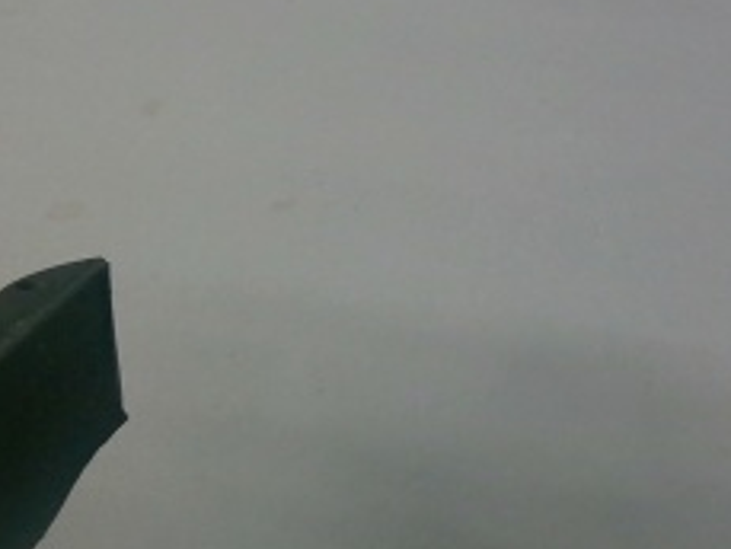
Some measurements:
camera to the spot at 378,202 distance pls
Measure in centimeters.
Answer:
18.3 centimetres or so.
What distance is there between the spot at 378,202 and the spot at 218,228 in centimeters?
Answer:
It comes to 4.2 centimetres.
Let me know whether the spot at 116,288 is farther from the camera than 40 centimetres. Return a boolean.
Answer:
False
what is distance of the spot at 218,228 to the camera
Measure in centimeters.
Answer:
Around 18.1 centimetres.
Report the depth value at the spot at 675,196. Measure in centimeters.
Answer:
Maybe 17.9 centimetres.
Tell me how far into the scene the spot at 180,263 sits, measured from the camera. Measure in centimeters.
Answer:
Roughly 17.5 centimetres.
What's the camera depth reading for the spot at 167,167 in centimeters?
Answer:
Around 19.5 centimetres.
